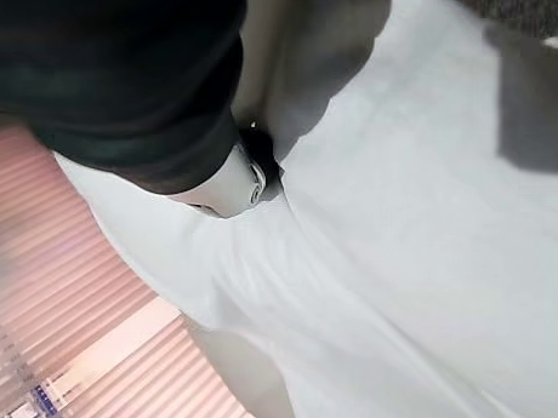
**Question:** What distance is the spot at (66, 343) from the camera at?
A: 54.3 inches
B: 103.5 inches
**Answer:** A

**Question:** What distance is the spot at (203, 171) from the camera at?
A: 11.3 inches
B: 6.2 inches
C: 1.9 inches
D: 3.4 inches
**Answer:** D

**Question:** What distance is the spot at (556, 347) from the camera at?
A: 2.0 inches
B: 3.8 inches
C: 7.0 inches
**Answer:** B

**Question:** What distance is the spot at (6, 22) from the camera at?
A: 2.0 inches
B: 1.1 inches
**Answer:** A

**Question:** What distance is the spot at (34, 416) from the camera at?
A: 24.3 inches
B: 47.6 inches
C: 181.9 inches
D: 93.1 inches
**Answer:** B

